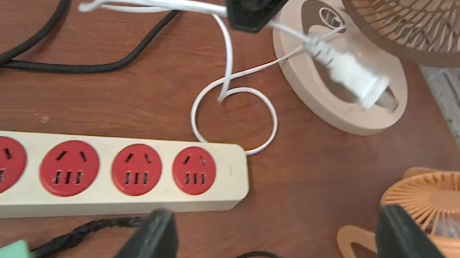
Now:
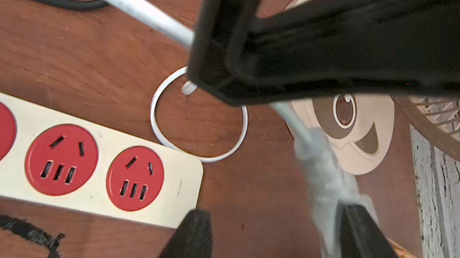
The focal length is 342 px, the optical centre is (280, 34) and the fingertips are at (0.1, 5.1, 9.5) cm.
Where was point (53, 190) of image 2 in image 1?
[137, 191]
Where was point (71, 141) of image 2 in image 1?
[139, 155]
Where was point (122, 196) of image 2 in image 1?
[188, 184]
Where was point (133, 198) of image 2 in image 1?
[196, 184]
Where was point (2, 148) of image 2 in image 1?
[93, 171]
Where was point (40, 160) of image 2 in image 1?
[121, 172]
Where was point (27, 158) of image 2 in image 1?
[112, 173]
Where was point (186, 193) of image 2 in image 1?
[237, 172]
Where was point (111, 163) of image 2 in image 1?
[172, 163]
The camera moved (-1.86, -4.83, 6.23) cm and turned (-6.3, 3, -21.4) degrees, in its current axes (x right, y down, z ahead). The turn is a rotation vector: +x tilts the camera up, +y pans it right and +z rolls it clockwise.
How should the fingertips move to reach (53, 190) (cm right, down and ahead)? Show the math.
Match in image 1: (137, 191)
Lens distortion: small
Corrected for the turn = (137, 191) rotated by (6.3, -3, 21.4) degrees = (80, 87)
Disparity in y = 87 - 190 = -103 px
Pixels from centre = 87 - 34 = 53 px
Depth = (focal length * move down - pixels from centre * move ahead) / disparity = (342 * (-4.83) - 53 * 6.23) / (-103) = (-1651.86 - 330.19) / (-103) = -1982.05 / (-103) = 19.2 cm
Right of the camera: about -12.7 cm
Down from the camera: about 8.2 cm
From the fingertips = (right, down, depth) - fingertips = (-12.7, 8.2, 19.2) - (0.1, 5.1, 9.5) = (-12.8, 3.1, 9.7) cm
Is that point where the fingertips would close? no
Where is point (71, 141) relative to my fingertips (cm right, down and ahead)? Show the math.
Match in image 1: (139, 155)
Lens distortion: small
Corrected for the turn = (139, 155) rotated by (6.3, -3, 21.4) degrees = (94, 55)
Disparity in y = 55 - 141 = -86 px
Pixels from centre = 55 - 34 = 21 px
Depth = (focal length * move down - pixels from centre * move ahead) / disparity = (342 * (-4.83) - 21 * 6.23) / (-86) = (-1651.86 - 130.83) / (-86) = -1782.69 / (-86) = 20.7 cm
Right of the camera: about -12.6 cm
Down from the camera: about 6.1 cm
From the fingertips = (right, down, depth) - fingertips = (-12.6, 6.1, 20.7) - (0.1, 5.1, 9.5) = (-12.7, 1.0, 11.2) cm
Is that point where the fingertips would close? no
